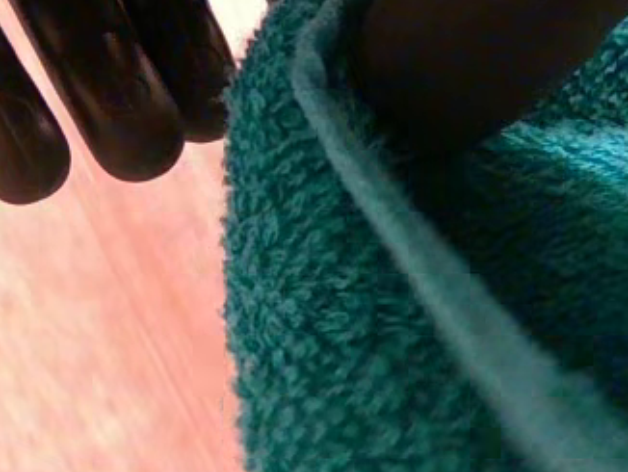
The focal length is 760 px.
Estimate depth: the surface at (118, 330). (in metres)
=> Around 0.654 m.
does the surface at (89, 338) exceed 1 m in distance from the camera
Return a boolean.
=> false
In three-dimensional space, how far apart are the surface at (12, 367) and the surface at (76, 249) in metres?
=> Close to 0.113 m.
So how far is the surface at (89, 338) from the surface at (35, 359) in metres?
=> Roughly 0.048 m.
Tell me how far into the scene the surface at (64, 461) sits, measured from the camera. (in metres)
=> Estimated at 0.614 m.
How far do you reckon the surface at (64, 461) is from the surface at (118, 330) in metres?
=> Approximately 0.116 m.
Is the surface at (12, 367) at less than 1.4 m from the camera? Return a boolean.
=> true
